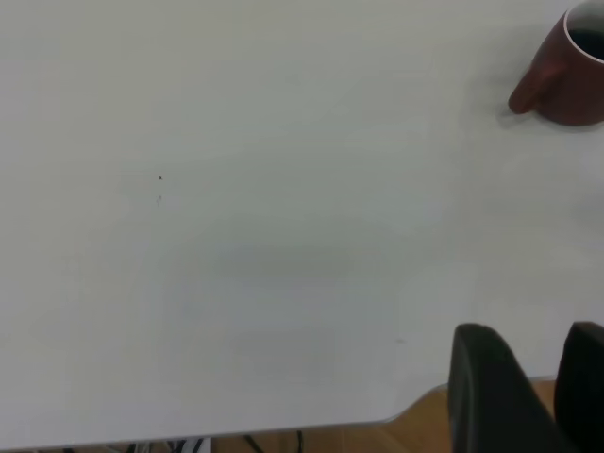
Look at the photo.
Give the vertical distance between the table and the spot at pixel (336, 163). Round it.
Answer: 0.00m.
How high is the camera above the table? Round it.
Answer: 0.47m.
